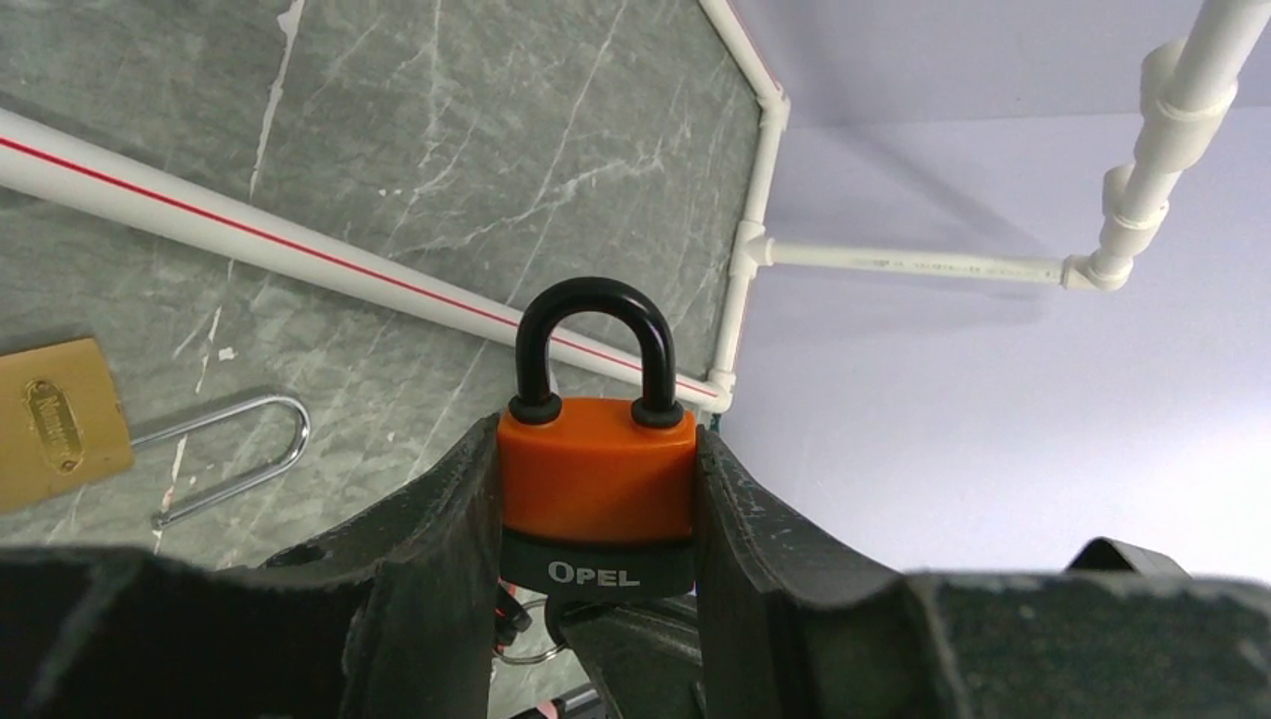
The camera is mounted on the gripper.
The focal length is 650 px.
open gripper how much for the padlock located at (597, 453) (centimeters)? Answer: 4.0 centimeters
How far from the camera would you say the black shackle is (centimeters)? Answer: 12.1 centimeters
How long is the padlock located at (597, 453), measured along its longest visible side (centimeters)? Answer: 6.7 centimeters
